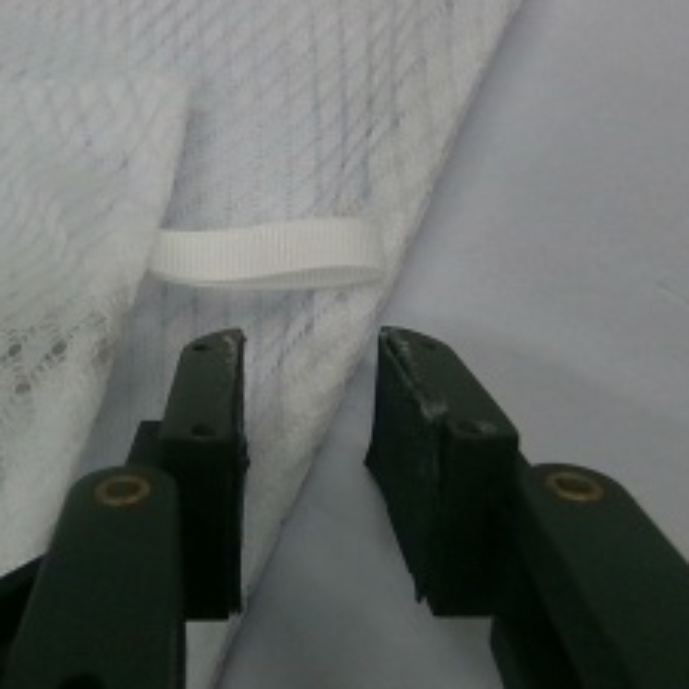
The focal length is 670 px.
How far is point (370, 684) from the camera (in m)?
0.10
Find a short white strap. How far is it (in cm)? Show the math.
Position in the image: (312, 251)
Edges: (153, 254), (382, 254)
Size in the image = 382 - 153 = 229 px
Actual size ≈ 4.0 cm
Distance = focal length × actual size / size in the image = 670 × 4.0 / 229 = 11.7 cm
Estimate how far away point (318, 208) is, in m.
0.12
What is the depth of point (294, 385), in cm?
10.1
